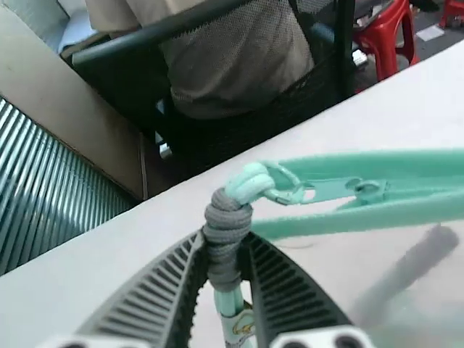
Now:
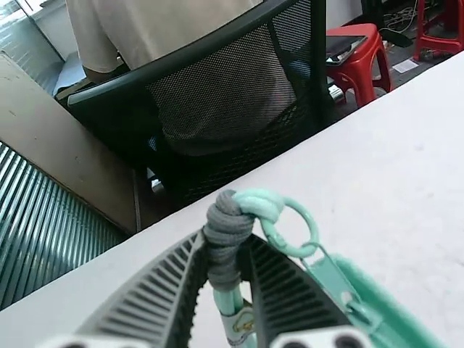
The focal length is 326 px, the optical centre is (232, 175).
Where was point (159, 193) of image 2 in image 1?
[168, 158]
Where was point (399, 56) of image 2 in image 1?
[423, 22]
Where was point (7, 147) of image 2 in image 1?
[11, 105]
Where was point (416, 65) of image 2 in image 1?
[442, 33]
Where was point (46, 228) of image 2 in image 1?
[52, 189]
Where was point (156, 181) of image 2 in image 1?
[165, 146]
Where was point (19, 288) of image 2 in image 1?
[25, 247]
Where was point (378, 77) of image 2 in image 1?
[401, 44]
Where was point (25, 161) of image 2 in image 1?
[29, 120]
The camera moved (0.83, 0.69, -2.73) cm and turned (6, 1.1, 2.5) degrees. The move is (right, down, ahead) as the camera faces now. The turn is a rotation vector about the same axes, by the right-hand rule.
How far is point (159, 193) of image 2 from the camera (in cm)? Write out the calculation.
Match in image 1: (168, 158)
Lens distortion: small
Without the rotation = (168, 158) rotated by (-6, -1.1, -2.5) degrees = (162, 195)
Parallax in x = 162 - 159 = 3 px, too small to triangulate
Depth by eye ~ 81.5 cm
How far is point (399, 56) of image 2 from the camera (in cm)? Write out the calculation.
Match in image 1: (423, 22)
Lens distortion: small
Without the rotation = (423, 22) rotated by (-6, -1.1, -2.5) degrees = (401, 56)
Parallax in x = 401 - 399 = 2 px, too small to triangulate
Depth by eye ~ 190.3 cm
